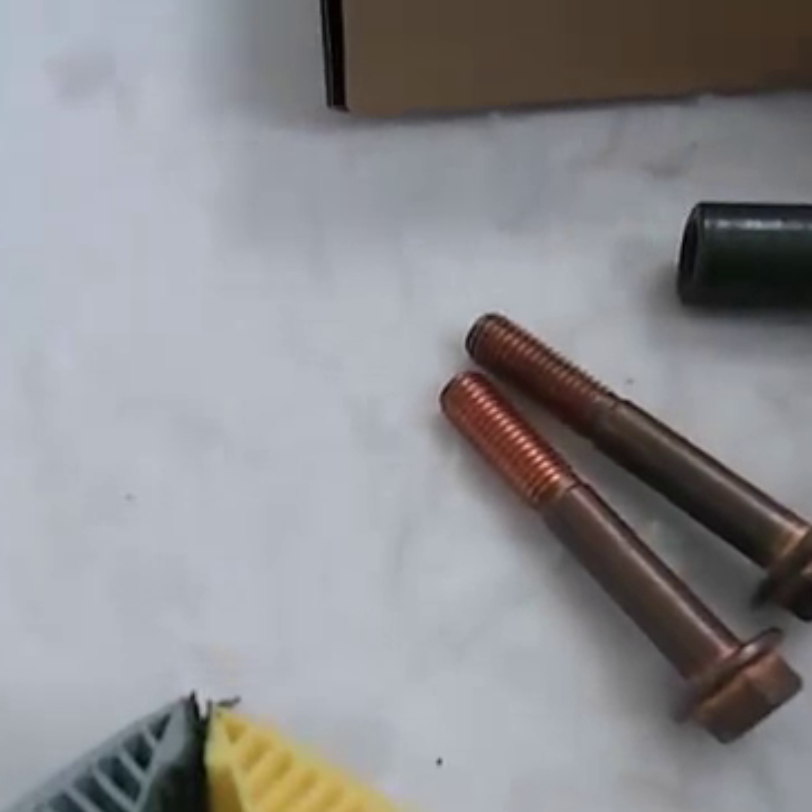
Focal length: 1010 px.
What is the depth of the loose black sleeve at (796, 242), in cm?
17.3
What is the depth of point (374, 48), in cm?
19.3
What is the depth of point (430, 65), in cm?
19.7
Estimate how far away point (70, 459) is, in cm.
19.2
